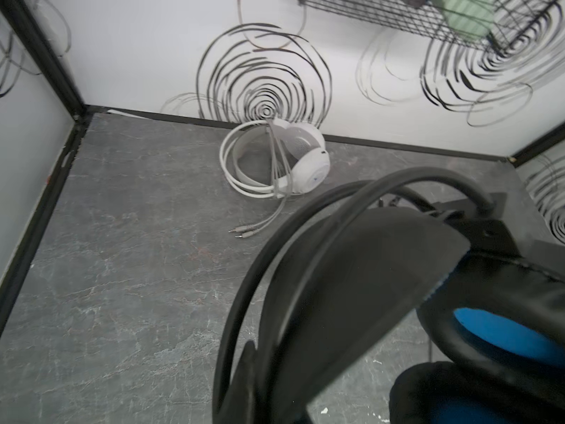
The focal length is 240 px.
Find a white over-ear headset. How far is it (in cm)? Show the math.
Position in the image: (298, 136)
Opposite edges: (219, 152), (329, 165)
Size in the image = √((329 − 219)² + (165 − 152)²) = 111 px
Real size ≈ 23.6 cm
Distance = focal length × real size / size in the image = 240 × 23.6 / 111 = 51.0 cm
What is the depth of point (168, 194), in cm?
46.8
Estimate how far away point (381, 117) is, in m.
0.597
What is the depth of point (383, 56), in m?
0.481
